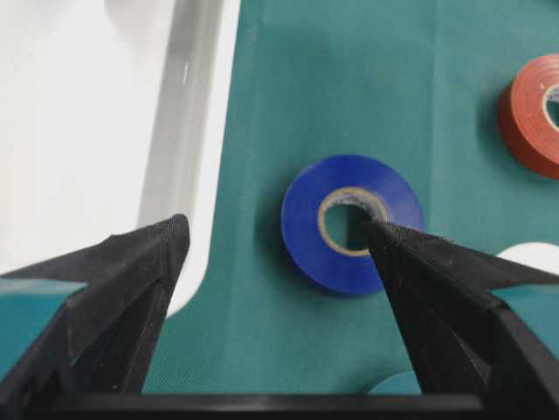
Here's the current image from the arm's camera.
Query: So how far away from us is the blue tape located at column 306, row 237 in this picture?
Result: about 28.0 centimeters
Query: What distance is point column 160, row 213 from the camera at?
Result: about 29.2 centimeters
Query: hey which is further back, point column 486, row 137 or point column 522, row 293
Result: point column 486, row 137
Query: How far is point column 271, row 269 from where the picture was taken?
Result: about 29.0 centimeters
